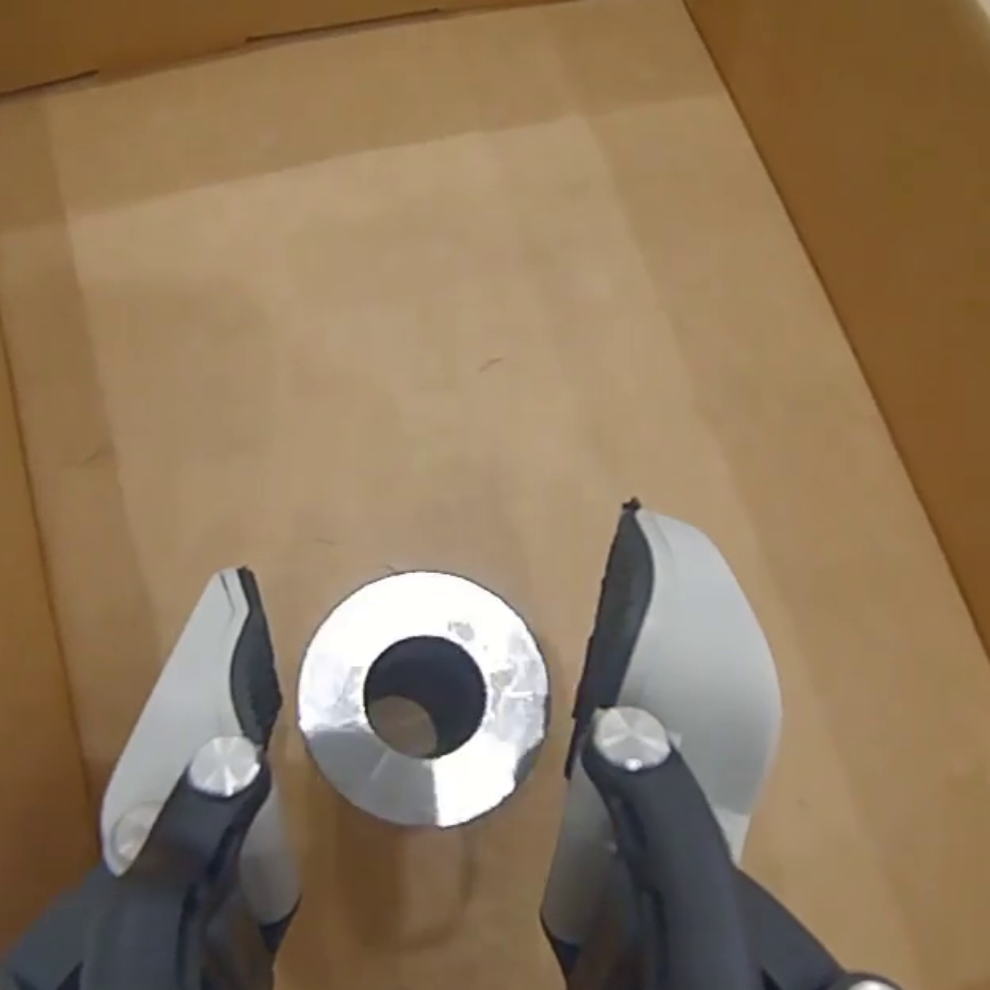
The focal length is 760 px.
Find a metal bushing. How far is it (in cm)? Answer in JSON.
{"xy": [422, 681], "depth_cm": 12.2}
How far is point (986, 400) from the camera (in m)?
0.157
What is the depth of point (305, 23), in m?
0.193
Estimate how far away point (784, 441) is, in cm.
18.0
